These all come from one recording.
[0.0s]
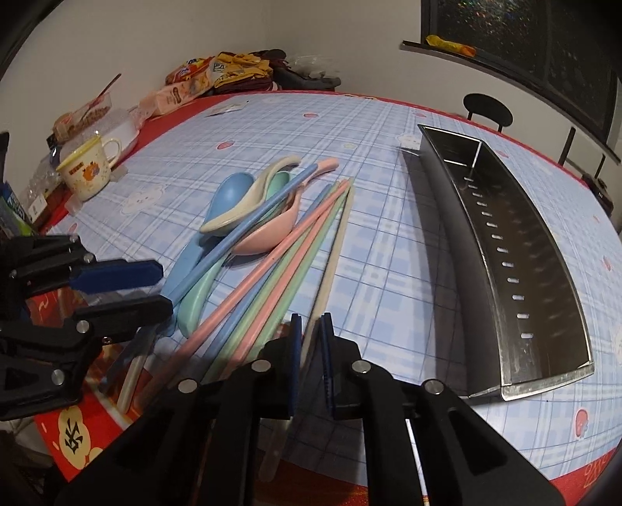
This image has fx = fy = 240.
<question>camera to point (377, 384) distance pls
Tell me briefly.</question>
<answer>Depth: 6.9 centimeters.</answer>
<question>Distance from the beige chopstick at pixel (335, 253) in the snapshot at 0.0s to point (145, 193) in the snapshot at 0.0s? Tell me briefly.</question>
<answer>Approximately 25.3 centimeters.</answer>
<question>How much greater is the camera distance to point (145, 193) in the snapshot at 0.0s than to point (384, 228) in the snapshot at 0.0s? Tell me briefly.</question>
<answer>Approximately 6.3 centimeters.</answer>
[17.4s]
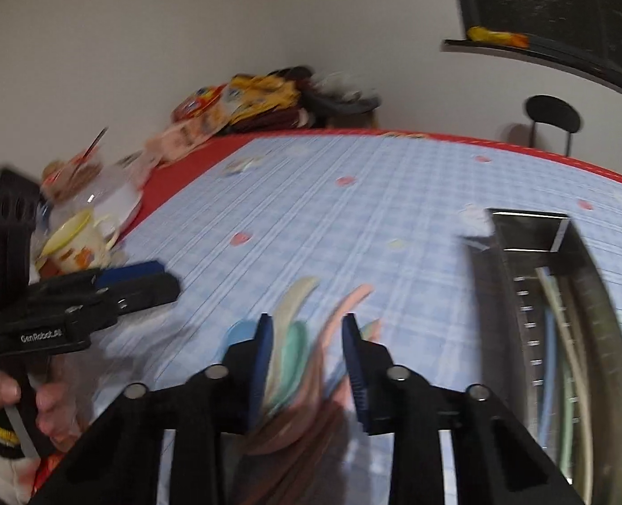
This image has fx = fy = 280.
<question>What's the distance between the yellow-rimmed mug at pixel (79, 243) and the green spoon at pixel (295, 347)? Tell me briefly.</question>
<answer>Best guess: 33.0 centimeters.</answer>
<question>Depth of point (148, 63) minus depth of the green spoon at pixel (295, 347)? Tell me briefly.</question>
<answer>About 42.9 centimeters further away.</answer>
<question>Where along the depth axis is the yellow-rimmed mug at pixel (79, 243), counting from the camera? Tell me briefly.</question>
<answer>Estimated at 27.7 centimeters.</answer>
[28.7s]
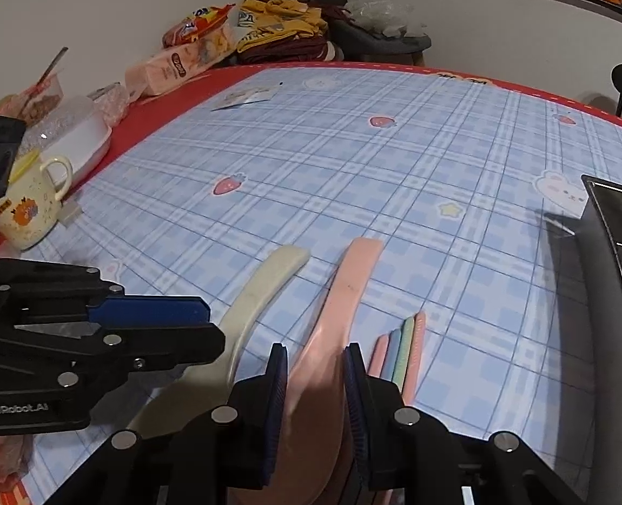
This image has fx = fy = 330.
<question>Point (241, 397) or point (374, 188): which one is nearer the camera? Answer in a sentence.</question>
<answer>That's point (241, 397).</answer>
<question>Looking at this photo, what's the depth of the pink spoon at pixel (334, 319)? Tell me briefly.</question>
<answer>15.5 centimeters from the camera.</answer>
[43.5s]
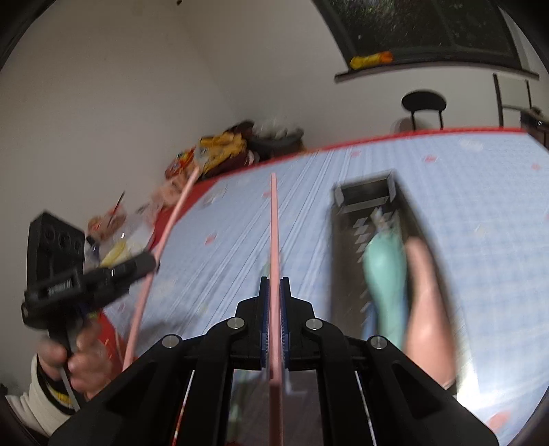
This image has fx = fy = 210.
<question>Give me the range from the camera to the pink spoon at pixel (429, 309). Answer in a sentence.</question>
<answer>The camera is 11.5 centimeters from the pink spoon at pixel (429, 309).</answer>
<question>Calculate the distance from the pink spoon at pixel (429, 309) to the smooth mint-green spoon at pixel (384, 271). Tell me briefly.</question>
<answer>Approximately 6.4 centimeters.</answer>
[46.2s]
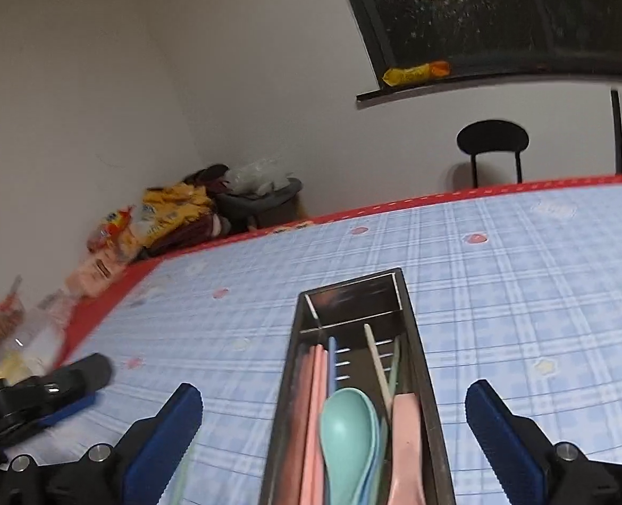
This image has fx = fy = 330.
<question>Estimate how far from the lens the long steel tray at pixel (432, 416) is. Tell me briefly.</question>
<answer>Somewhere near 14.6 centimeters.</answer>
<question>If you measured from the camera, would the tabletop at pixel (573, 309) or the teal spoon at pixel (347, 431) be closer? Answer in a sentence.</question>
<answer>It's the teal spoon.</answer>
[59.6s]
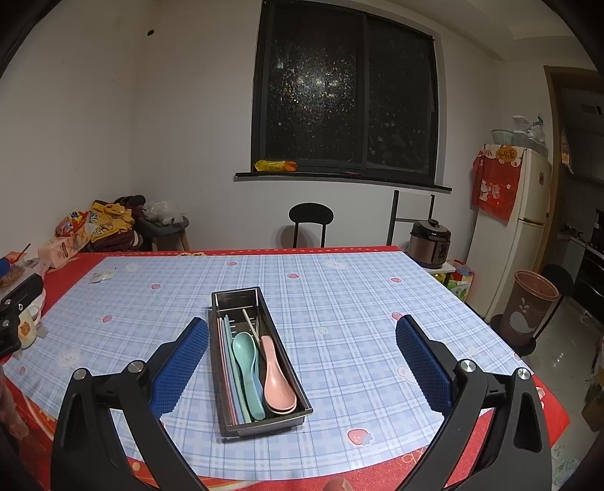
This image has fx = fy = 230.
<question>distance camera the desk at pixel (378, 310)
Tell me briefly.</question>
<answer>Close to 46.0 centimeters.</answer>
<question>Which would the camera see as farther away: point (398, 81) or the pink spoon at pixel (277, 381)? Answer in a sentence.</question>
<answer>That's point (398, 81).</answer>
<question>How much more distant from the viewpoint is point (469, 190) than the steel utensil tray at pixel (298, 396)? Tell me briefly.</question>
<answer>132.7 centimeters.</answer>
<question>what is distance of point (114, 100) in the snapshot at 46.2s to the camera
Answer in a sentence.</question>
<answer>The depth is 100.4 centimeters.</answer>
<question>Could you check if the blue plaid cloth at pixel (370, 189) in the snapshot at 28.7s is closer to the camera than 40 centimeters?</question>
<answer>Yes.</answer>
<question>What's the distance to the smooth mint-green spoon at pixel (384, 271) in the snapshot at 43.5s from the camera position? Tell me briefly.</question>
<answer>Around 17.6 centimeters.</answer>
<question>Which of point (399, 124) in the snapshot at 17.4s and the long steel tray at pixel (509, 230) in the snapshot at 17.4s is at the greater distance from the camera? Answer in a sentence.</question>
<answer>It would be point (399, 124) in the snapshot at 17.4s.</answer>
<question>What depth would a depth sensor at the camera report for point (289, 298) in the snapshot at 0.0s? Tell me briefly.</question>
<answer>Roughly 14.4 centimeters.</answer>
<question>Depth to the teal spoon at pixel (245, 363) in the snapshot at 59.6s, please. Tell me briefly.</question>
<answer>About 29.8 centimeters from the camera.</answer>
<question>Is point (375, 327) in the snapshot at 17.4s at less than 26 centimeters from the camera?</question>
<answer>Yes.</answer>
